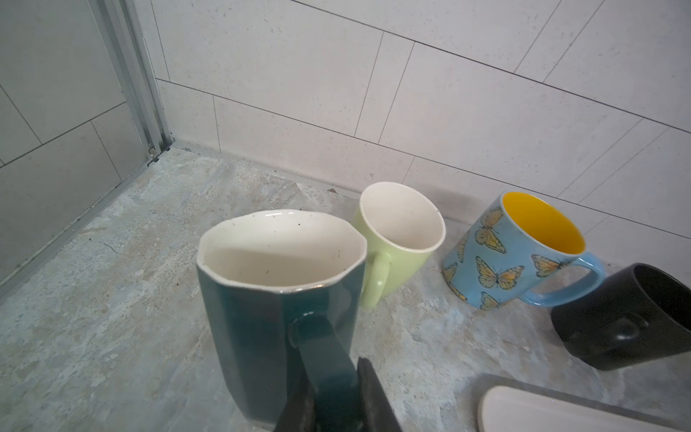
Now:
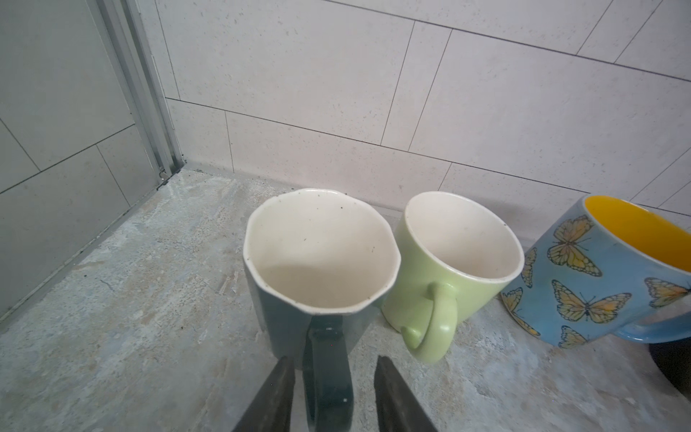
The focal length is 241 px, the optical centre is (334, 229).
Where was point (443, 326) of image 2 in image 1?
[377, 282]
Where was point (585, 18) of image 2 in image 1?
[520, 44]
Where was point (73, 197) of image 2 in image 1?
[71, 169]
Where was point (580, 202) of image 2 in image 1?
[500, 196]
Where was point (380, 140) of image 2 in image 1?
[354, 133]
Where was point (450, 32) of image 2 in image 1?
[413, 44]
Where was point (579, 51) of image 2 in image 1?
[516, 70]
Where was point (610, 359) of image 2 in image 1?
[519, 319]
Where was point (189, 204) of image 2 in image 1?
[180, 181]
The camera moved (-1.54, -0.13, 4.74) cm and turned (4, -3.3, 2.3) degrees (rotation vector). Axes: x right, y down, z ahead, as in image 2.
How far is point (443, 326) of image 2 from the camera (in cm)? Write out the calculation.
Match in image 1: (377, 282)
Lens distortion: small
With the camera's turn undone = (377, 282) rotated by (-4, 3.3, -2.3) degrees = (395, 299)
Disparity in x = 395 - 443 = -48 px
Pixels from centre = 395 - 334 = 61 px
Depth = (focal length * move right - pixels from centre * move ahead) / disparity = (241 * (-1.54) - 61 * 4.74) / (-48) = (-371.14 - 289.14) / (-48) = -660.28 / (-48) = 13.8 cm
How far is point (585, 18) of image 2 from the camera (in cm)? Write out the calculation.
Match in image 1: (520, 44)
Lens distortion: small, but non-square pixels can throw off triangulation
Depth: about 21.8 cm
